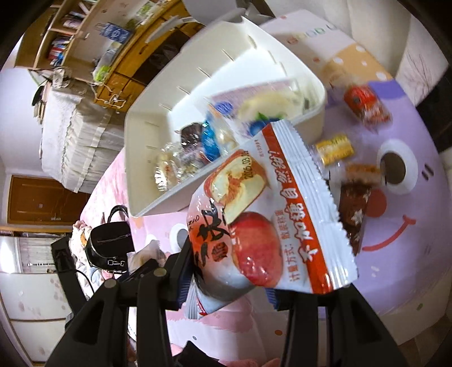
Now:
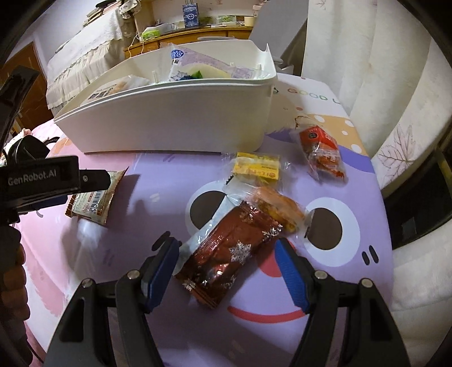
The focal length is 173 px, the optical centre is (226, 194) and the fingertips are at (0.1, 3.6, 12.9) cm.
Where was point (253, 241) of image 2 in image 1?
[361, 205]
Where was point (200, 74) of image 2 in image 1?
[261, 114]
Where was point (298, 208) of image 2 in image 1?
[375, 169]
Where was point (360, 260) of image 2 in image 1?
[422, 179]
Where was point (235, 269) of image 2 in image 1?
[359, 227]
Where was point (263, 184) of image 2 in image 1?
[346, 161]
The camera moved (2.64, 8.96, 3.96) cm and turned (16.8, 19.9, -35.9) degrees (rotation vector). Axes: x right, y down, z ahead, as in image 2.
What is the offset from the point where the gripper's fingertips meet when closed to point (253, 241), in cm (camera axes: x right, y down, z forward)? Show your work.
Match in image 1: (361, 205)
Lens distortion: too large to triangulate
Depth ~ 12.0 cm
Right of the camera = (x - centre x) * depth / focal length = (253 - 226) * 12.0 / 173 = 1.9 cm
Down from the camera = (y - centre y) * depth / focal length = (241 - 194) * 12.0 / 173 = 3.3 cm
Offset = (right, down, depth) - fingertips = (1.9, 3.3, 12.0) - (0.1, 3.6, 12.9) = (1.8, -0.3, -0.9) cm
Between the fingers? yes
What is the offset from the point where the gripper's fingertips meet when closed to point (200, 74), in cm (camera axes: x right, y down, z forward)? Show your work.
Match in image 1: (261, 114)
Lens distortion: too large to triangulate
Depth ~ 12.1 cm
Right of the camera ~ -2.3 cm
Down from the camera ~ -10.3 cm
Offset = (right, down, depth) - fingertips = (-2.3, -10.3, 12.1) - (0.1, 3.6, 12.9) = (-2.4, -13.9, -0.8) cm
Between the fingers? no
